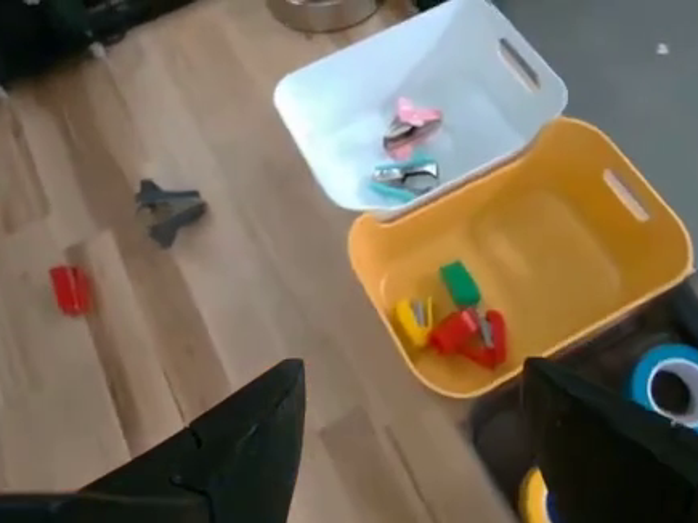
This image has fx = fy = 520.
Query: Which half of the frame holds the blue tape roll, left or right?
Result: right
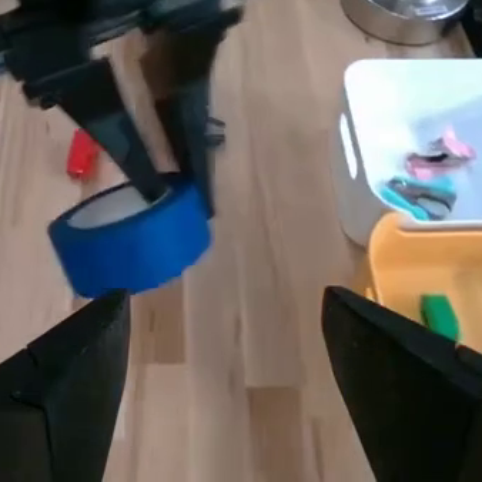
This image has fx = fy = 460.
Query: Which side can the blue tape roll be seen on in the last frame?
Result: left
